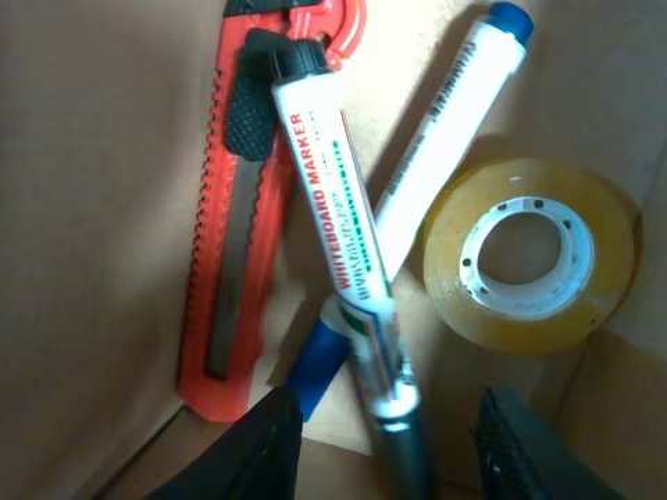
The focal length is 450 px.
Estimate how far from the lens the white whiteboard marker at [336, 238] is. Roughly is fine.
Approximately 11 cm

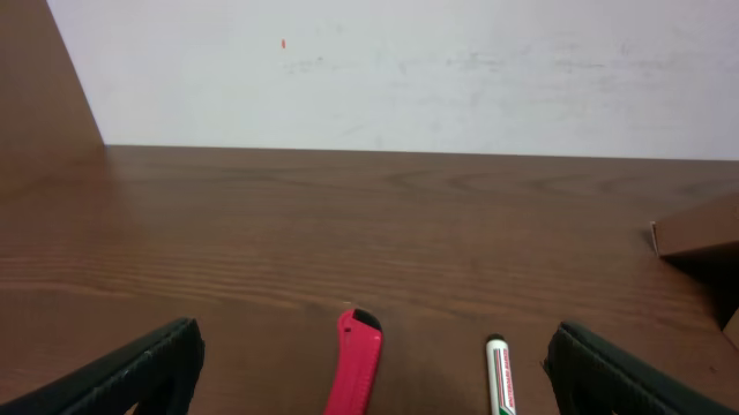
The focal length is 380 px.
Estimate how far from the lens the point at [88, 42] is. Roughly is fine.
Approximately 57 cm

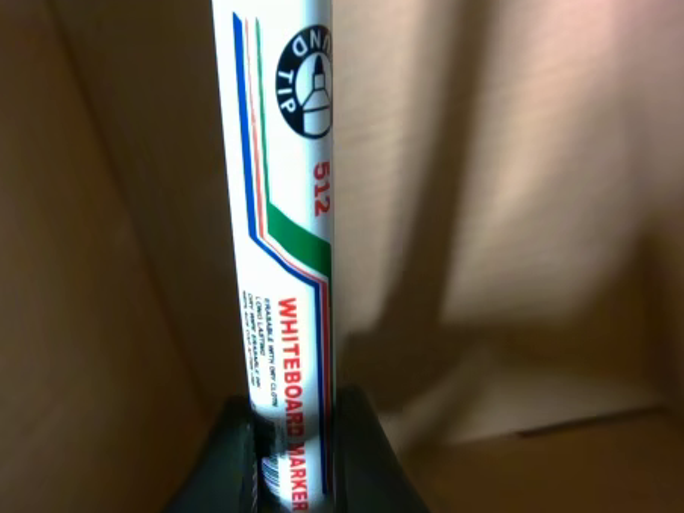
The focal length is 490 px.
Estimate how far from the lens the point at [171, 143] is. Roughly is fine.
Approximately 12 cm

